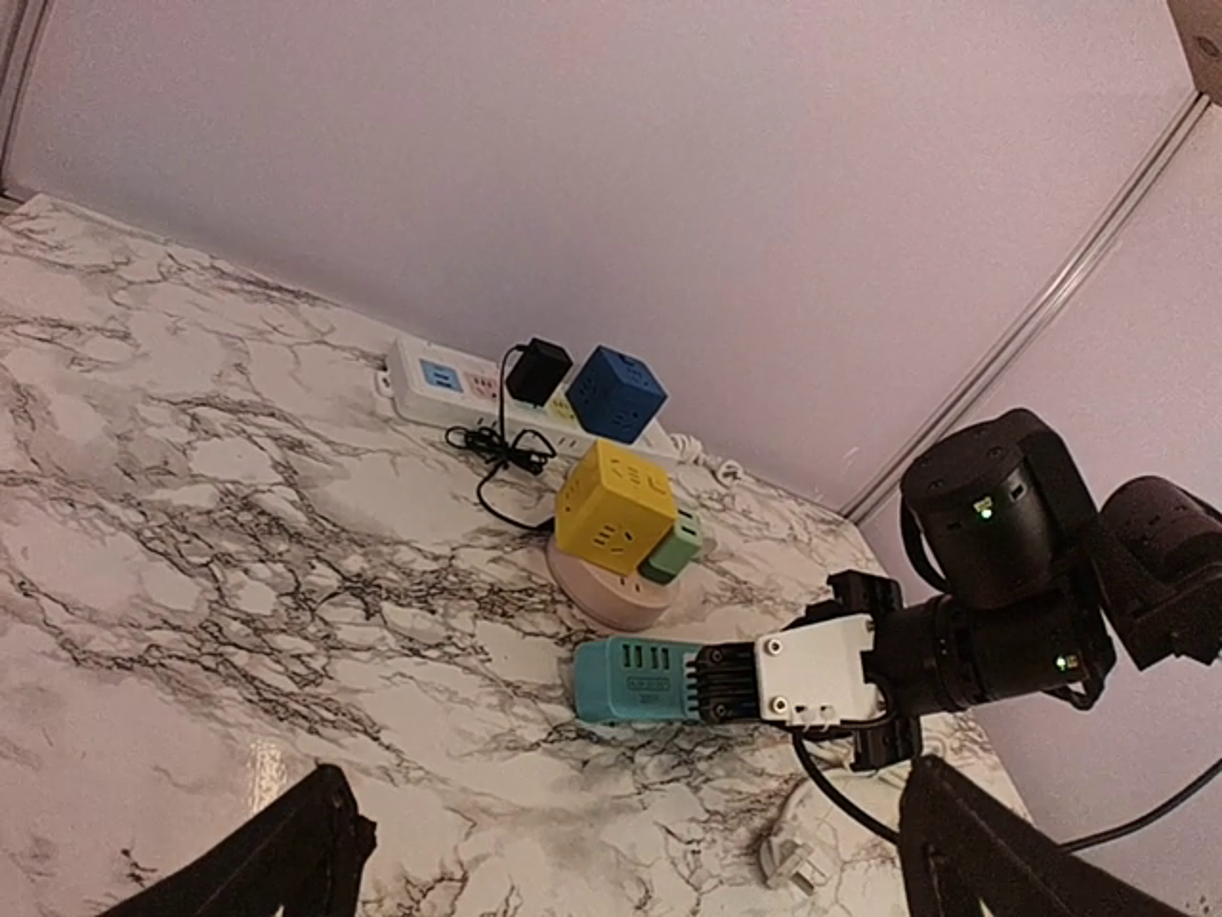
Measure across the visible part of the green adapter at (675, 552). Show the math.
Actual size ≈ 5.3 cm
Endpoints: (655, 581), (699, 521)
Size in the image = √((699 - 655)² + (581 - 521)²) = 74 px
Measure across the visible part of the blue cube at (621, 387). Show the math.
Actual size ≈ 8.2 cm
Endpoints: (588, 432), (641, 362)
Size in the image = √((641 - 588)² + (432 - 362)²) = 88 px
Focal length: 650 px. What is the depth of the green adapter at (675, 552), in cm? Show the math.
Depth = focal length × actual size / size in the image = 650 × 5.3 / 74 = 46.6 cm
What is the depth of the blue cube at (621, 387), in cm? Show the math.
Depth = focal length × actual size / size in the image = 650 × 8.2 / 88 = 60.6 cm
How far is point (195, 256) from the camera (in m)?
0.450
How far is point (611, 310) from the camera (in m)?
0.661
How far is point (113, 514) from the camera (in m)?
0.256
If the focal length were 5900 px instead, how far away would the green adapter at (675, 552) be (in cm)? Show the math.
Depth = focal length × actual size / size in the image = 5900 × 5.3 / 74 = 422.6 cm
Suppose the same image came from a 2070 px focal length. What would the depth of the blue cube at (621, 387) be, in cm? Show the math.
Depth = focal length × actual size / size in the image = 2070 × 8.2 / 88 = 192.9 cm
